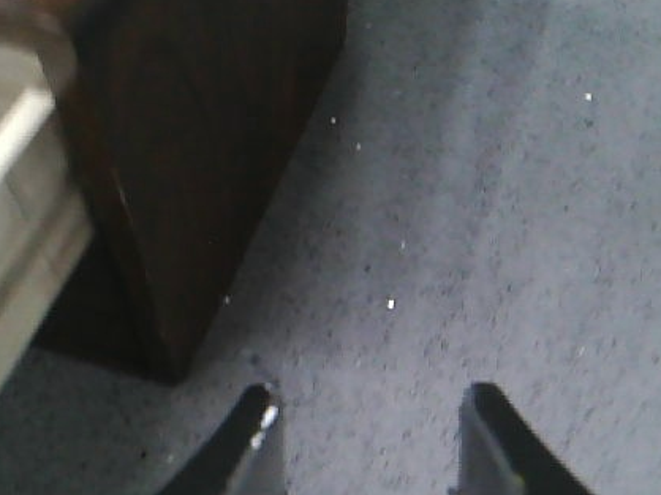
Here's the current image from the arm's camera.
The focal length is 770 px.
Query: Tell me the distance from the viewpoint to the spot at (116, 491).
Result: 32.6 centimetres or so.
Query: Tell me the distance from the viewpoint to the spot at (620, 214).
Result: 41.7 centimetres or so.
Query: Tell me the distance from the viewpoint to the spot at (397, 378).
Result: 35.7 centimetres or so.
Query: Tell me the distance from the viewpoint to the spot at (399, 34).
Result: 50.1 centimetres or so.
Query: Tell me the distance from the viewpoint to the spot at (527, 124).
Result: 45.5 centimetres or so.
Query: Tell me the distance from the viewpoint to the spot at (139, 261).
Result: 26.9 centimetres or so.
